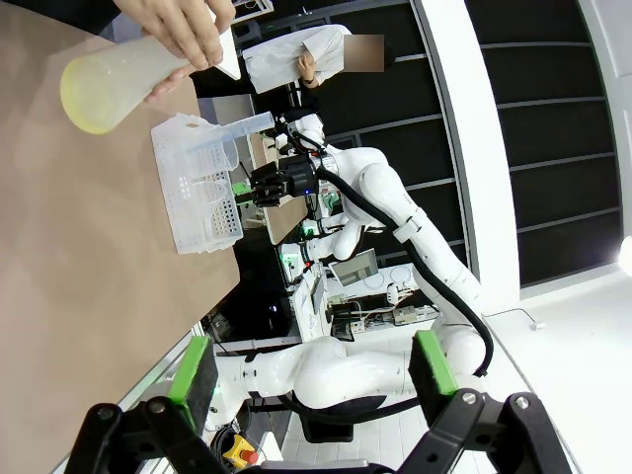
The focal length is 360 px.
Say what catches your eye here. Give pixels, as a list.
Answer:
- flask (104,88)

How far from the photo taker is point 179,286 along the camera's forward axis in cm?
67.5

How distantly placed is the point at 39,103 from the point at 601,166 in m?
6.001

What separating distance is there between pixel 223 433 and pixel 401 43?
512.5cm

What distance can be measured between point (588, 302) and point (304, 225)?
400.5 centimetres

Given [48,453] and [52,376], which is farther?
[52,376]

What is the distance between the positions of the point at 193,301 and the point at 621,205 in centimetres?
610.1

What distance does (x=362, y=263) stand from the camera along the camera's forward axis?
2.842m

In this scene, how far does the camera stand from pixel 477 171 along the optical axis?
4321 mm

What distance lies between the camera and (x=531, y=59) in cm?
386.2

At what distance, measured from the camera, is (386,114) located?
15.354ft

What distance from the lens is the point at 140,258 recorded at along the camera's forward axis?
0.567 meters

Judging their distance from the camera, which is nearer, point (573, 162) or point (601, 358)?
point (601, 358)

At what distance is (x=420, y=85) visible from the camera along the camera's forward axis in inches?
177.48

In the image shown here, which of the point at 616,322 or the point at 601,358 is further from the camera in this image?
the point at 616,322

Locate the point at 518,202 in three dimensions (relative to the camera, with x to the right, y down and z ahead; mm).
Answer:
(2801, -557, 4332)

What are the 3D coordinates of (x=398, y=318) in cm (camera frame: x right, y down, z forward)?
(114.6, 102.5, 472.8)

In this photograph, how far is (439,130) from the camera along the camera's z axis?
4598 millimetres
